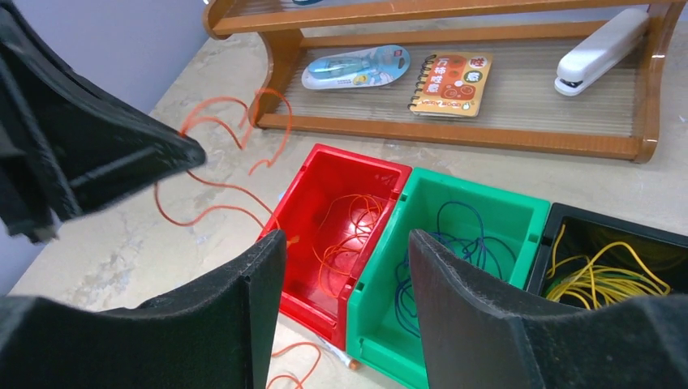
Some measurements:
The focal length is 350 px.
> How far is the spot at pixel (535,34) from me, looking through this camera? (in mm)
It's 441 millimeters away.
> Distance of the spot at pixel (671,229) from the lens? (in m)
It's 0.309 meters away.
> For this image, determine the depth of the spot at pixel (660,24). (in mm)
The depth is 333 millimeters.
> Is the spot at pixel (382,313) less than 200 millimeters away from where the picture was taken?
no
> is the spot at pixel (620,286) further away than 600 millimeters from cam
no
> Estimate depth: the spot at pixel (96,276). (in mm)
Close to 532 millimeters.
